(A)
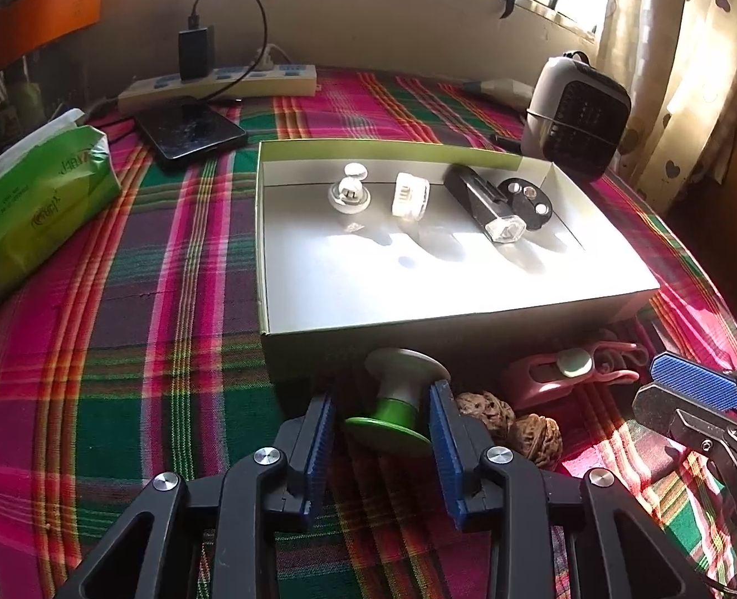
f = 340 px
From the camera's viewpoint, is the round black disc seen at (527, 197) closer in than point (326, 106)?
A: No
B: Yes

B

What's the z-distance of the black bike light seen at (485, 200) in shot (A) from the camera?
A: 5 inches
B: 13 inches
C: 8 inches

C

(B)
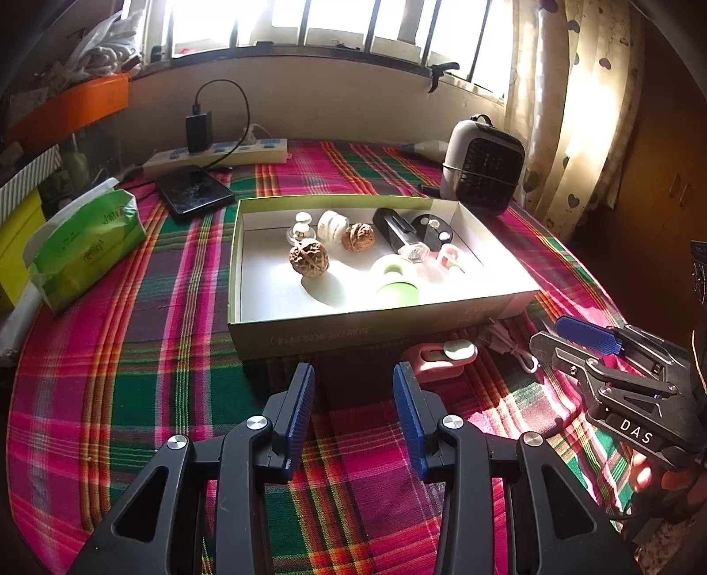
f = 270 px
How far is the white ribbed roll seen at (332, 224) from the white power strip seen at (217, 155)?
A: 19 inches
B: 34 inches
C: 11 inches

C

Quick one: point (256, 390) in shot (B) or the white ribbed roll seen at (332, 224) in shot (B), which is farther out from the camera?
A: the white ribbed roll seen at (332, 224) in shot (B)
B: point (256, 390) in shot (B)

A

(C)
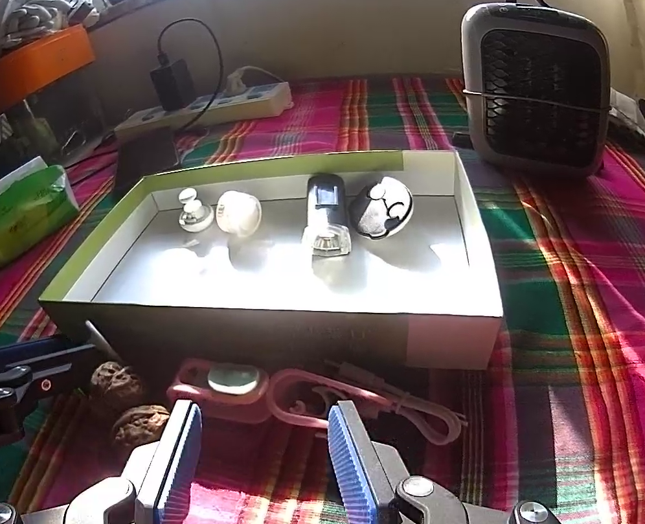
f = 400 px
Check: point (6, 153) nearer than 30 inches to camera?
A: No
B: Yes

B

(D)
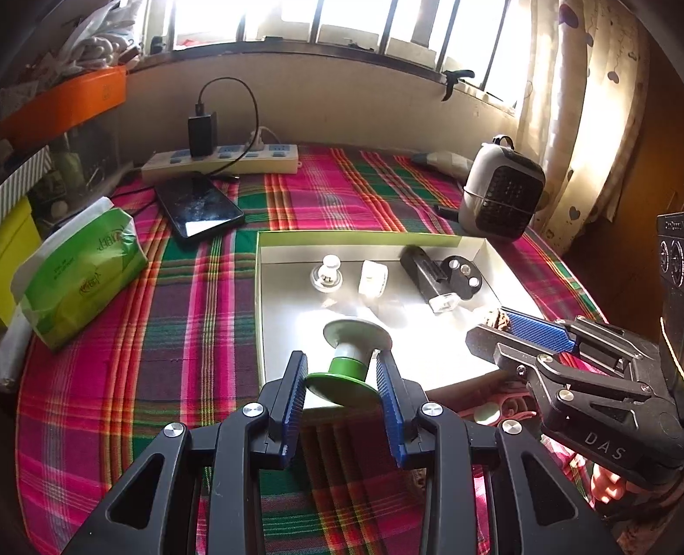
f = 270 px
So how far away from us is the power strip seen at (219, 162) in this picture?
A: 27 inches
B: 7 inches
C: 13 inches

C

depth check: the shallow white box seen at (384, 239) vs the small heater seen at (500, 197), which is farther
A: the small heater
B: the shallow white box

A

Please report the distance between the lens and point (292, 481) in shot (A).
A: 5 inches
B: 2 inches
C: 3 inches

C

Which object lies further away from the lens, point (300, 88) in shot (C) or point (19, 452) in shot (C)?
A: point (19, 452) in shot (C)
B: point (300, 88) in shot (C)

B

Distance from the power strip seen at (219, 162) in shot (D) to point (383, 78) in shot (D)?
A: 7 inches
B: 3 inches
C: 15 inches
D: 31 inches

C

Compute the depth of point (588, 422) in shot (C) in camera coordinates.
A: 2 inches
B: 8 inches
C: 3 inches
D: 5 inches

D

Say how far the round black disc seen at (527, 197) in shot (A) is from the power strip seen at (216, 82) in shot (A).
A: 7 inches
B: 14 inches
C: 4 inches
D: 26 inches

B

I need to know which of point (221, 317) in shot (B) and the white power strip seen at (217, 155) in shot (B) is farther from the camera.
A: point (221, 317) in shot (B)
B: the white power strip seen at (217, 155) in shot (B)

B

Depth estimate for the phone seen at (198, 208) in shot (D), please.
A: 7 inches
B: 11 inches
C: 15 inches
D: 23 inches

B

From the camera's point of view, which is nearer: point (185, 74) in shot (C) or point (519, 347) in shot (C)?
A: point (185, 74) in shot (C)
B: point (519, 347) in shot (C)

B

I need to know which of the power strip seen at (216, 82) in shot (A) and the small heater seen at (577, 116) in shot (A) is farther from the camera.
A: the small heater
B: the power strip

B

